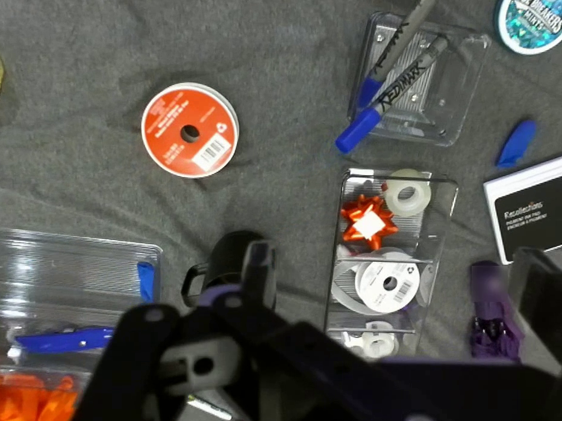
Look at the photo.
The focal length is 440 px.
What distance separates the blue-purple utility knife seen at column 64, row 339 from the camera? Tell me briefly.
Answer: Estimated at 57.3cm.
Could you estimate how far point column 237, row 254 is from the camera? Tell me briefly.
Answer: I'd estimate 50.8cm.
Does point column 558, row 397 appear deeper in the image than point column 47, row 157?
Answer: no
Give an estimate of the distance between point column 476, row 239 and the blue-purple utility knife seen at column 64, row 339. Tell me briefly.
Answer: Estimated: 54.0cm.
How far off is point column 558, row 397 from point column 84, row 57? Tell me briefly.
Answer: Roughly 50.6cm in a straight line.
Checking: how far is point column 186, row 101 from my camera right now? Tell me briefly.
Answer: The depth is 47.3cm.
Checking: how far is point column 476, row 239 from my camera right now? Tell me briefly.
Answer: Roughly 56.2cm.
